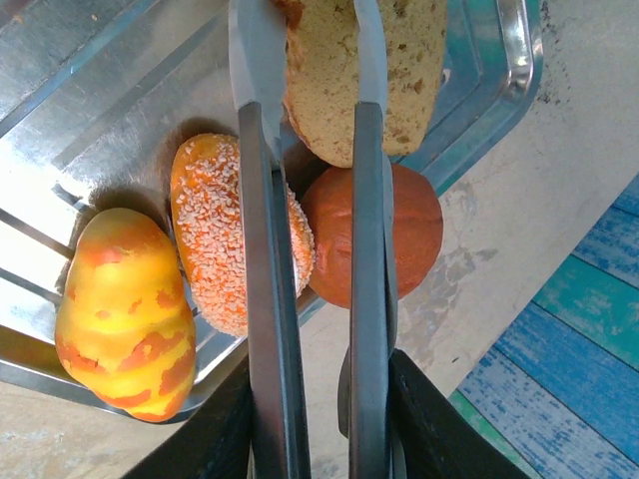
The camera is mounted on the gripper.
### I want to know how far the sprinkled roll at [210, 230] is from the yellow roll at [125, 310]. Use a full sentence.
The estimated distance from the yellow roll at [125, 310] to the sprinkled roll at [210, 230] is 54 mm.

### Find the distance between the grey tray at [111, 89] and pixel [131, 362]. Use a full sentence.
A straight line from the grey tray at [111, 89] to pixel [131, 362] would be 119 mm long.

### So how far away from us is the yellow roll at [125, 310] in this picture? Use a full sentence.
The scene depth at the yellow roll at [125, 310] is 169 mm.

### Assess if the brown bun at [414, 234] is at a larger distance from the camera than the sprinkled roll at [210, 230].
yes

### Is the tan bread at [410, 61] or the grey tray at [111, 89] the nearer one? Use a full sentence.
Of the grey tray at [111, 89] and the tan bread at [410, 61], the one nearer the lens is the grey tray.

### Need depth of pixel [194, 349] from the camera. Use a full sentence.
The distance between the lens and pixel [194, 349] is 212 mm.

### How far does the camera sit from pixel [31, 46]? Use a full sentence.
Pixel [31, 46] is at a depth of 139 mm.

